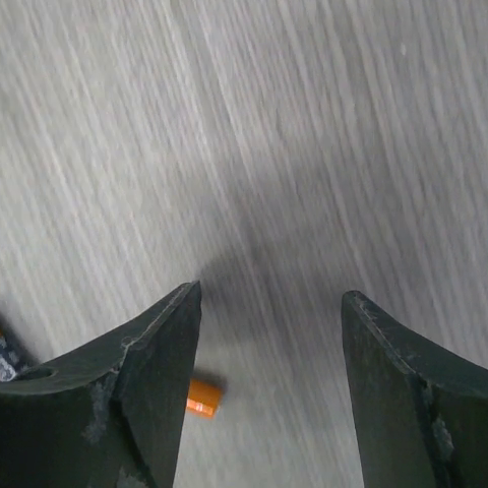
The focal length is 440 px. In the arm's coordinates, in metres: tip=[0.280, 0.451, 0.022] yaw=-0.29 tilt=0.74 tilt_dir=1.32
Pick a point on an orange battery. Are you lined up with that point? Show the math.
Orange battery: at (204, 395)
Where the gripper would land if lowered vertically: (269, 292)
Offset right in the picture: about -0.023 m
Offset up in the picture: about -0.039 m
Picture right, in the arm's axes = (cos(yaw), sin(yaw)) = (cos(-0.29), sin(-0.29)) = (0.958, -0.286)
Picture up, in the arm's axes = (-sin(yaw), cos(yaw)) = (0.286, 0.958)
Move = offset right * picture right + offset up * picture up = -0.023 * (0.958, -0.286) + (-0.039) * (0.286, 0.958) = (-0.033, -0.031) m
Goal = tip + move = (0.280, 0.451) + (-0.033, -0.031) = (0.247, 0.420) m
Distance to move = sqrt((-0.033)^2 + (-0.031)^2) = 0.045 m
Lined up (within 0.02 m)? 0.045 >= 0.02, so no
